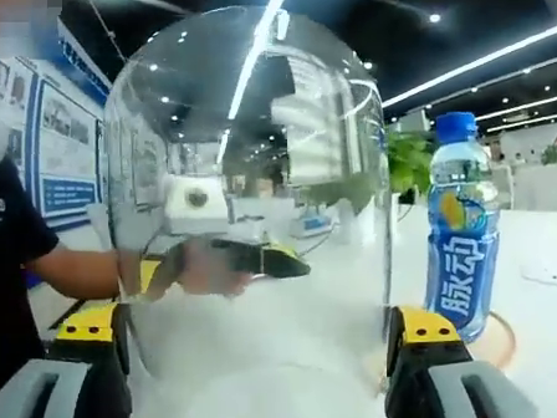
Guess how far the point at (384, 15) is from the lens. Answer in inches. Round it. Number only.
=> 91
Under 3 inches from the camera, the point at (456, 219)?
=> Nope.
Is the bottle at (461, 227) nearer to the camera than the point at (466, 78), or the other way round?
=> bottle at (461, 227)
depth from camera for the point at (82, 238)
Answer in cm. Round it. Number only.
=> 202
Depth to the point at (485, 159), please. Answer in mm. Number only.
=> 165
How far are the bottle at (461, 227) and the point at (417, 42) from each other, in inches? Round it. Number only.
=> 152
